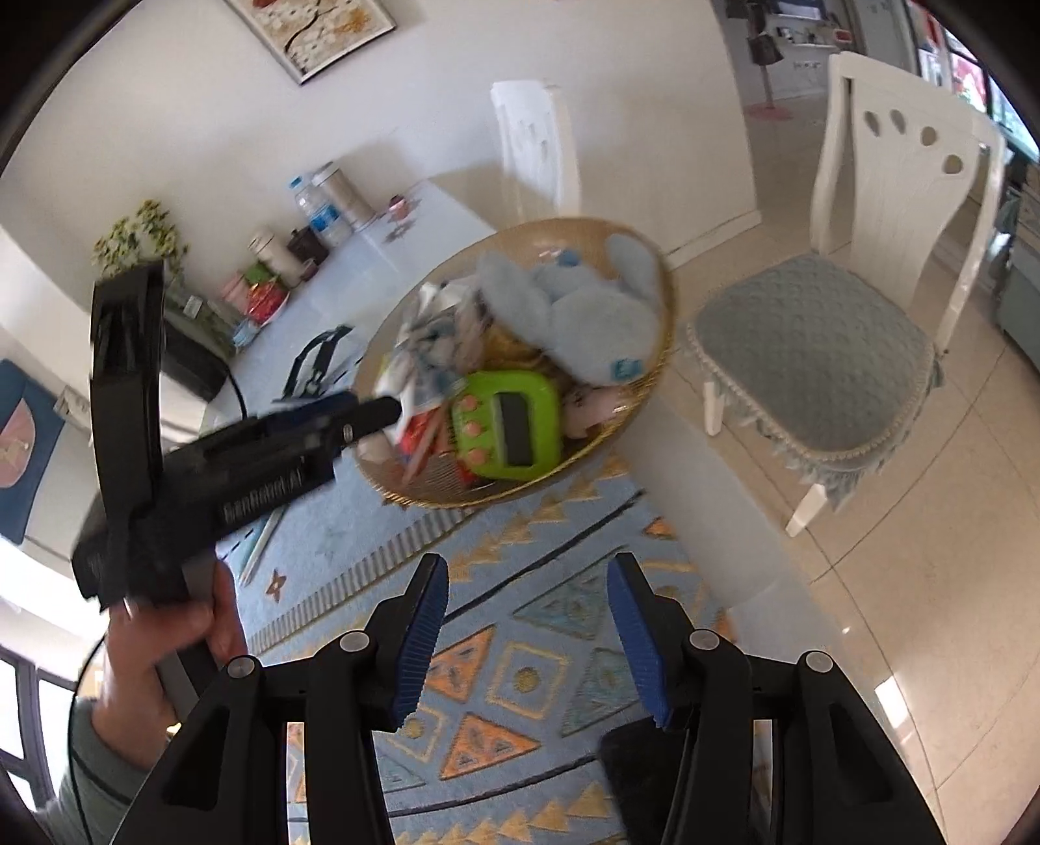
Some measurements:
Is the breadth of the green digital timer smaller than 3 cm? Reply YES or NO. NO.
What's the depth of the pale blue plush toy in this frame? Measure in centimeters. 20.2 cm.
